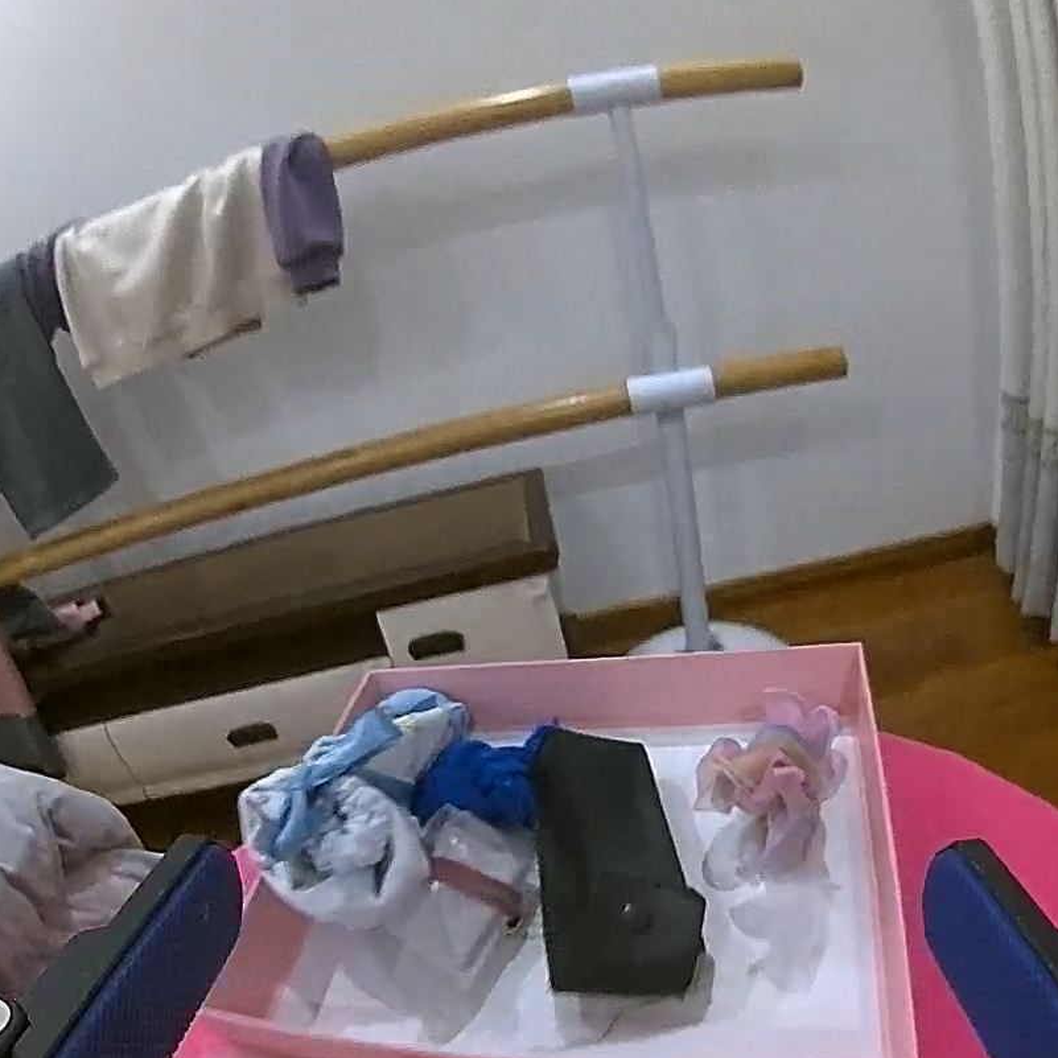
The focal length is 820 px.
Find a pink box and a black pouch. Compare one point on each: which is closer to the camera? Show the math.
Pink box: at (795, 1022), depth ≈ 30.9 cm
Black pouch: at (620, 904), depth ≈ 34.5 cm
Depths: 30.9 < 34.5
Answer: pink box
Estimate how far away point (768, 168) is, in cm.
141.0
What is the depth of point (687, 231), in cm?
147.1
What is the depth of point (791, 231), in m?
1.49
